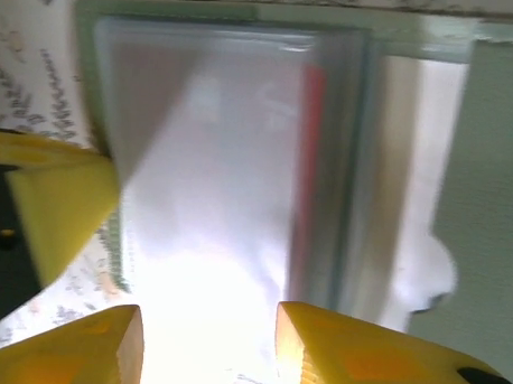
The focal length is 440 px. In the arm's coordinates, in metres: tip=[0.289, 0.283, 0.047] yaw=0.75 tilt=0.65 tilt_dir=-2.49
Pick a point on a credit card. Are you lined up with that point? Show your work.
Credit card: pixel (314, 113)
Where the gripper would land if lowered vertically: (267, 268)
Error right in the image ≈ 0.009 m
Error up in the image ≈ 0.042 m
Image right, in the arm's axes = (cos(yaw), sin(yaw)) = (cos(0.75), sin(0.75)) = (0.732, 0.682)
Image up, in the arm's axes = (-sin(yaw), cos(yaw)) = (-0.682, 0.732)
Move = error right · image right + error up · image up = 0.009 · (0.732, 0.682) + 0.042 · (-0.682, 0.732) = (-0.022, 0.037) m
Target = tip + move = (0.289, 0.283) + (-0.022, 0.037) = (0.267, 0.320) m
Distance to move = √((-0.022)² + 0.037²) = 0.043 m
Lined up (within 0.02 m)? 0.043 ≥ 0.02, so no
